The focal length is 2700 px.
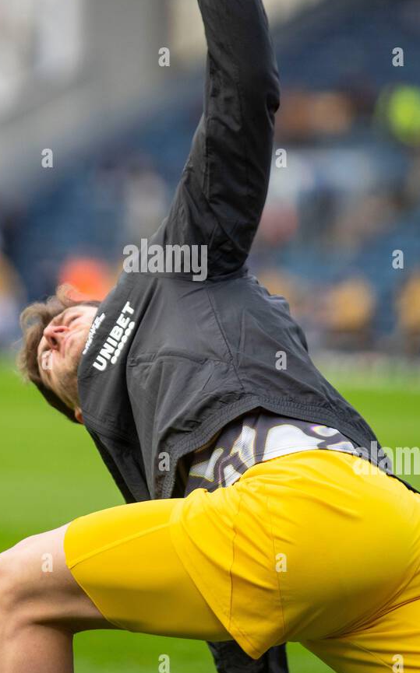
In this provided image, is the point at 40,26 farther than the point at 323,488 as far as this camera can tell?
Yes

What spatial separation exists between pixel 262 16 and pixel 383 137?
50639mm

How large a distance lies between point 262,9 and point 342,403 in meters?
1.00

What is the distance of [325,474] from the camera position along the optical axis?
6.15 meters

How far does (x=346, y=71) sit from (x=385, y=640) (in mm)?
54946

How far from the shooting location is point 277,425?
252 inches

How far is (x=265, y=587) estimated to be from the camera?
6031 millimetres

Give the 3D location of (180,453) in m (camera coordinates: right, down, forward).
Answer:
(-0.07, 0.28, 6.44)

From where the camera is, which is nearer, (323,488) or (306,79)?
(323,488)

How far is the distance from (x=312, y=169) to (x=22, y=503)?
37807mm

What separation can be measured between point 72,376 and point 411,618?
60.4 inches

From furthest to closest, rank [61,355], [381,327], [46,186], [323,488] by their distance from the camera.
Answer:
[46,186], [381,327], [61,355], [323,488]

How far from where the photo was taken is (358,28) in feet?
206

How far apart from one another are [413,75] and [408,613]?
54848 mm

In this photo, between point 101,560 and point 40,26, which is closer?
point 101,560

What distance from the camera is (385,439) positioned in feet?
80.4

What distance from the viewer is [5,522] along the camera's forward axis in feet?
57.6

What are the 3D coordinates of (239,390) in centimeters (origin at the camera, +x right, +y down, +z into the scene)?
(7, 13, 639)

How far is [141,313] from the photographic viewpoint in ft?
22.6

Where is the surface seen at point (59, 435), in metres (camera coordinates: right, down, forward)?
(-1.57, 1.04, 28.29)

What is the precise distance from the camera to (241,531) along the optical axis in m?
6.06

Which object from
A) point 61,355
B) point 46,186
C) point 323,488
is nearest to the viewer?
point 323,488

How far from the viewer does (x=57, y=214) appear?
6085 cm
